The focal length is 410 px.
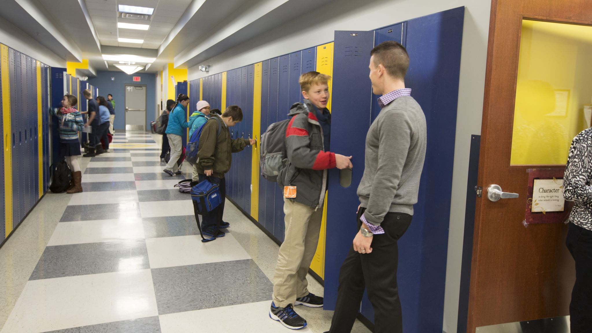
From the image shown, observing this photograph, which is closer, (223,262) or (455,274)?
(455,274)

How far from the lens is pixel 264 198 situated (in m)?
4.41

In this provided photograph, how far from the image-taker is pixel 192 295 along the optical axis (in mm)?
2881

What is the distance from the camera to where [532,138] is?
1.99m

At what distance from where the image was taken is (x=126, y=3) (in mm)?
7562

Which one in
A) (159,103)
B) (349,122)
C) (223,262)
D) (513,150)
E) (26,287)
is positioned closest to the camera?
(513,150)

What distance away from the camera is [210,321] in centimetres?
254

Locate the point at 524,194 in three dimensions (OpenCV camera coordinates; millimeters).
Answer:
(1070, 133, 1907)

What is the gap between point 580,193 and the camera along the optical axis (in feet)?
5.68

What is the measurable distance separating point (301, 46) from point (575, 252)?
3361 mm

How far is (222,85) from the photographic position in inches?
234

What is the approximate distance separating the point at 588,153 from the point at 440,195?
0.67m

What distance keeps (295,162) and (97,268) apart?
2.07 m

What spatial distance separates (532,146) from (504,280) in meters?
0.66

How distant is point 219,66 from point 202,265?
18.8ft

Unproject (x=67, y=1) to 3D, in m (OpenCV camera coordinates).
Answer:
(-3.45, -2.50, 6.14)

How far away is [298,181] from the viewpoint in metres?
2.45

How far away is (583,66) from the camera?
2.03m

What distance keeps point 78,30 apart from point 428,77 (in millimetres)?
8863

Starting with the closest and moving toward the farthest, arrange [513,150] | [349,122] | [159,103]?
1. [513,150]
2. [349,122]
3. [159,103]

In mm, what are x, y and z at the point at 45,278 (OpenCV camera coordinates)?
(-1889, 843, 3068)

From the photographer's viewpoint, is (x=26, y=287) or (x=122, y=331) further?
(x=26, y=287)

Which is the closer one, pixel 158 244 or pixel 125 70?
pixel 158 244
